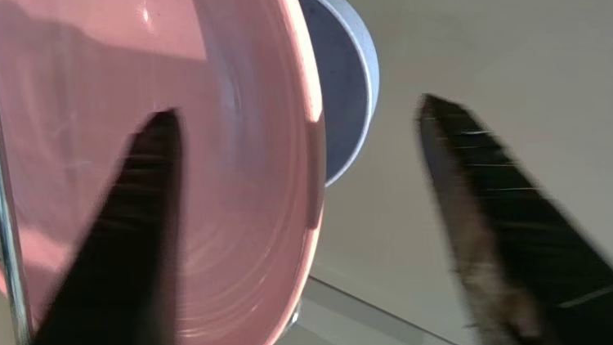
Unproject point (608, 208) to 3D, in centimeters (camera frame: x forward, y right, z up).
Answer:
(29.7, 16.0, -1.8)

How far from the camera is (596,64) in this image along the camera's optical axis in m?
0.281

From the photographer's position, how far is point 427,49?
1.096 feet

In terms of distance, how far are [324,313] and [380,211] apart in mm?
116

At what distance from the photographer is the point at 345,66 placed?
0.227 meters

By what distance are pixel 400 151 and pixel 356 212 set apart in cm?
6.5

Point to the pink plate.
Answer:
[109,52]

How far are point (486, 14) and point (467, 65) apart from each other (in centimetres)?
3.1

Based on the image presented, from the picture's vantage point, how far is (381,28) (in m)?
0.350

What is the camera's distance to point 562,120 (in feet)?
0.980

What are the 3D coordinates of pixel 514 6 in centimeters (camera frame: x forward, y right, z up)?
(29.7, 11.4, 9.2)

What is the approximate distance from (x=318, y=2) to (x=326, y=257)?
0.853 feet

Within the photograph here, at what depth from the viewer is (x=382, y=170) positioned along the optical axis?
0.379 m

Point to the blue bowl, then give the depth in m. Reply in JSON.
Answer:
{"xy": [346, 85], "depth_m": 0.230}

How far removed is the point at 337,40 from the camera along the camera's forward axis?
0.224 metres

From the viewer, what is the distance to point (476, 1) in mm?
308
